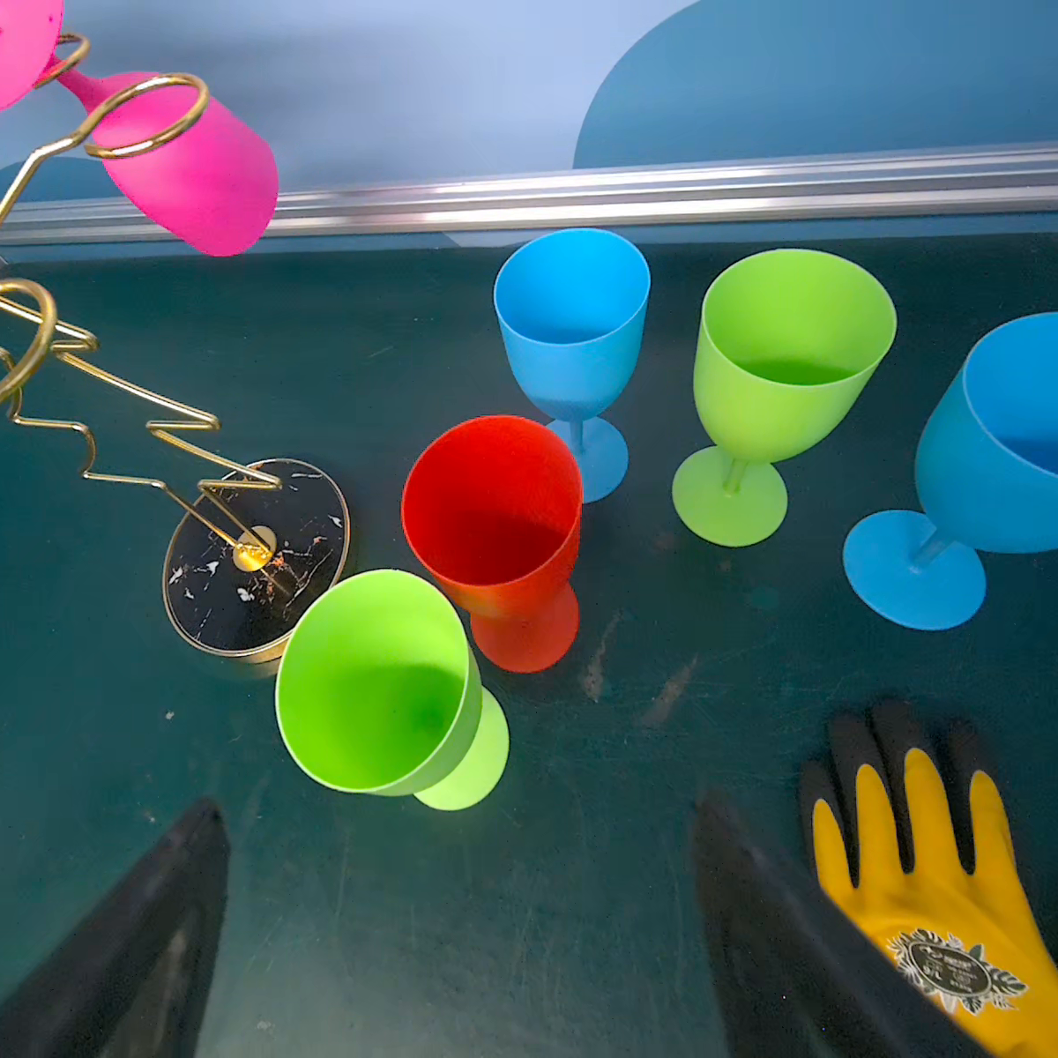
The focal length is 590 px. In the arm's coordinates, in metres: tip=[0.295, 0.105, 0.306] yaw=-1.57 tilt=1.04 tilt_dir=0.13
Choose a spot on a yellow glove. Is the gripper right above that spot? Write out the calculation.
Yellow glove: at (949, 920)
Going straight down, the gripper lands at: (548, 862)
Gap right in the picture ~ 0.176 m
Gap up in the picture ~ -0.023 m
Picture right, in the arm's axes = (cos(yaw), sin(yaw)) = (cos(-1.57), sin(-1.57)) = (0.001, -1.000)
Picture up, in the arm's axes = (-sin(yaw), cos(yaw)) = (1.000, 0.001)
Move = gap right * picture right + gap up * picture up = 0.176 * (0.001, -1.000) + (-0.023) * (1.000, 0.001) = (-0.023, -0.176) m
Goal = tip + move = (0.295, 0.105) + (-0.023, -0.176) = (0.272, -0.071) m
Length of the move = sqrt((-0.023)**2 + (-0.176)**2) = 0.177 m
Lined up (within 0.02 m)? 0.177 >= 0.02, so no
